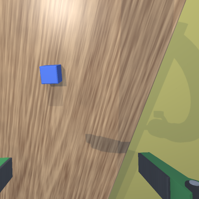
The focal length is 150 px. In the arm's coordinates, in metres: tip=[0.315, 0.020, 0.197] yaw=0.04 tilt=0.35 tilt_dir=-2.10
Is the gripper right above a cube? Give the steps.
Cube: at (50, 74)
Spot straight below the gripper: (91, 102)
Gap right in the picture ~ -0.069 m
Gap up in the picture ~ 0.059 m
Picture right, in the arm's axes = (cos(yaw), sin(yaw)) = (cos(0.04), sin(0.04)) = (0.999, 0.040)
Picture up, in the arm's axes = (-sin(yaw), cos(yaw)) = (-0.040, 0.999)
Move = gap right * picture right + gap up * picture up = -0.069 * (0.999, 0.040) + 0.059 * (-0.040, 0.999) = (-0.071, 0.056) m
New position = tip + move = (0.315, 0.020) + (-0.071, 0.056) = (0.244, 0.076) m
Distance to move = sqrt((-0.071)**2 + 0.056**2) = 0.090 m
Lined up (within 0.02 m)? 0.090 >= 0.02, so no
